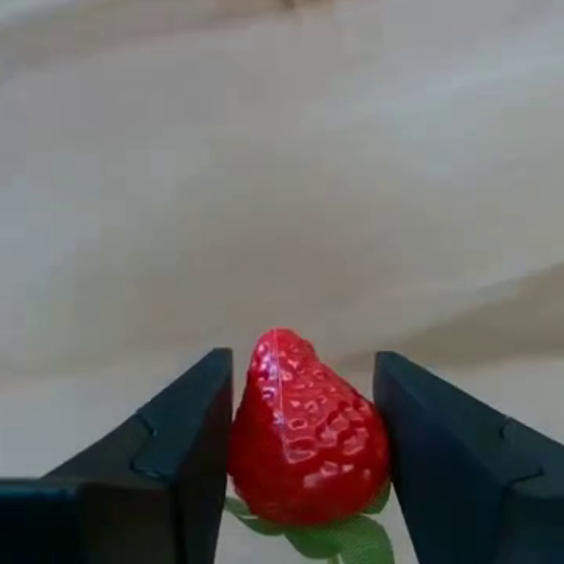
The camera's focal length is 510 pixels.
For my lab report, what is the width of the red strawberry (m)? A rough figure will do. Leave out the unit. 0.03
